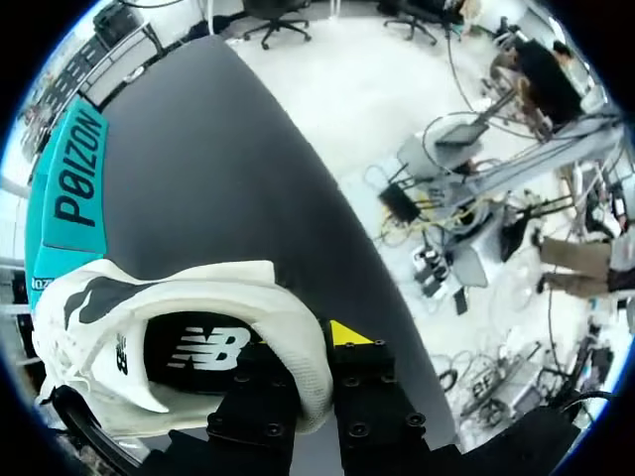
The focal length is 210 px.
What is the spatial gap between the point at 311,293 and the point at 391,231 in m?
0.77

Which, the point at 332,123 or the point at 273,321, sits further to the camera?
the point at 332,123

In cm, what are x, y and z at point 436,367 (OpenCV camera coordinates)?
(70.7, 74.3, 94.9)

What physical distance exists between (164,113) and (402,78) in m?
1.69

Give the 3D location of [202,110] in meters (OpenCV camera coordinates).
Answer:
(-0.197, -0.227, 0.265)

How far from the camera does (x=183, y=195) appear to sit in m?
0.25

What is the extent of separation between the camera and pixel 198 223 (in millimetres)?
244

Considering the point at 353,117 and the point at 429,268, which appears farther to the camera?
the point at 353,117

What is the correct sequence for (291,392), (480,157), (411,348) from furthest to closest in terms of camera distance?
(480,157), (411,348), (291,392)

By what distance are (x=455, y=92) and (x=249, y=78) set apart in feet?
6.46

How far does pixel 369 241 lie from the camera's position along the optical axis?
0.25 meters

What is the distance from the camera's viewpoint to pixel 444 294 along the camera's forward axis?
88.5 centimetres

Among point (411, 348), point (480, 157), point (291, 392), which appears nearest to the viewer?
point (291, 392)

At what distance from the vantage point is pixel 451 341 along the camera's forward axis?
3.179 ft

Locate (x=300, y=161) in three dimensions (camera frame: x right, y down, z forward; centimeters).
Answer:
(-2.3, -10.7, 25.8)

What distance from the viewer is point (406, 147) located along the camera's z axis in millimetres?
841

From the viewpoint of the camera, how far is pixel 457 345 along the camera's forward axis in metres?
0.97

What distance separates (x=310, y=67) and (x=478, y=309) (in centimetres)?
203.8

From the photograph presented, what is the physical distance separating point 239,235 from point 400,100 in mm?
1486

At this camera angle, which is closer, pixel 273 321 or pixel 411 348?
pixel 273 321

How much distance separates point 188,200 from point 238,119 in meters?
0.14

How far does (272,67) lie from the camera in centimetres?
114.1

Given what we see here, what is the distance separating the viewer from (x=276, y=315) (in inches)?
2.90
